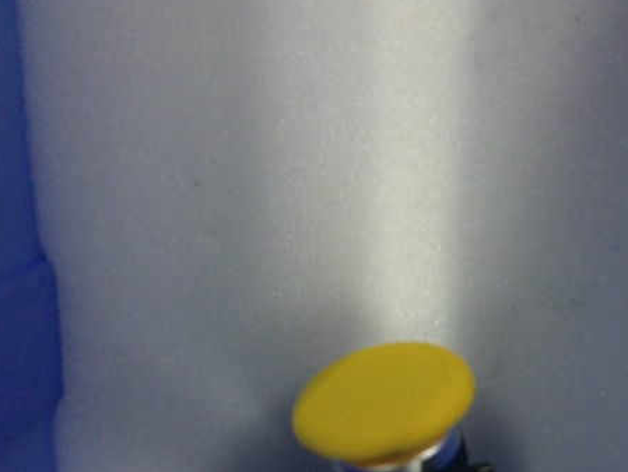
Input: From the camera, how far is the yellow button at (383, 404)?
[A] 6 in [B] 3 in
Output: A
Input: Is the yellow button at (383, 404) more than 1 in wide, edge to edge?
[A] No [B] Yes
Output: B
